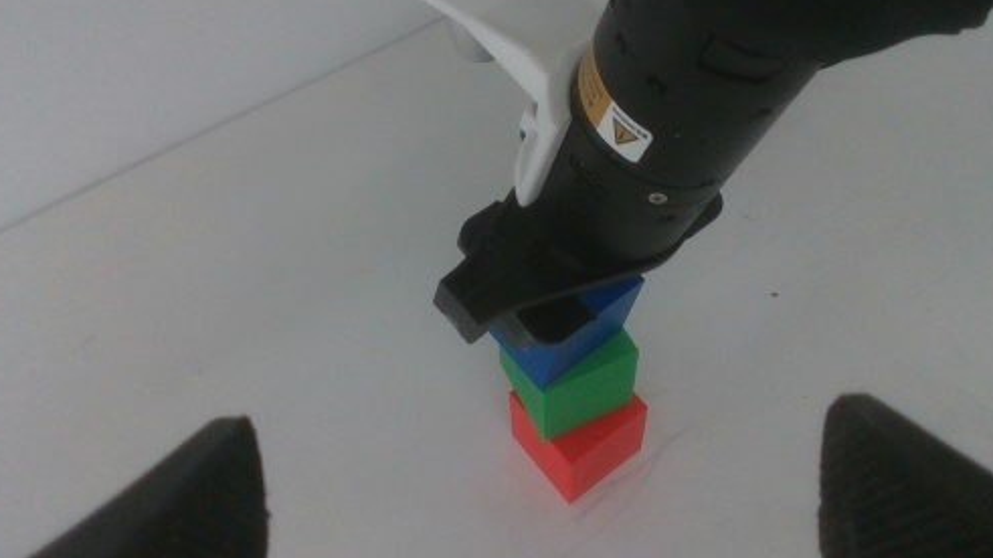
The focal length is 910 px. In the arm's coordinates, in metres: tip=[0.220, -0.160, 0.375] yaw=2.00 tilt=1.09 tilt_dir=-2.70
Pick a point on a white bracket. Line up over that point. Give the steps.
White bracket: pixel (512, 29)
Where the gripper would land: below the image
Offset right in the image ≈ -0.007 m
Offset up in the image ≈ 0.179 m
Image right, in the arm's axes = (cos(yaw), sin(yaw)) = (cos(2.00), sin(2.00)) = (-0.416, 0.909)
Image up, in the arm's axes = (-sin(yaw), cos(yaw)) = (-0.909, -0.416)
Move = offset right * image right + offset up * image up = -0.007 * (-0.416, 0.909) + 0.179 * (-0.909, -0.416) = (-0.160, -0.081) m
New position = tip + move = (0.220, -0.160) + (-0.160, -0.081) = (0.060, -0.241) m
Distance to move = sqrt((-0.160)^2 + (-0.081)^2) = 0.179 m
Lined up to begin with (within 0.02 m)? 0.179 >= 0.02, so no
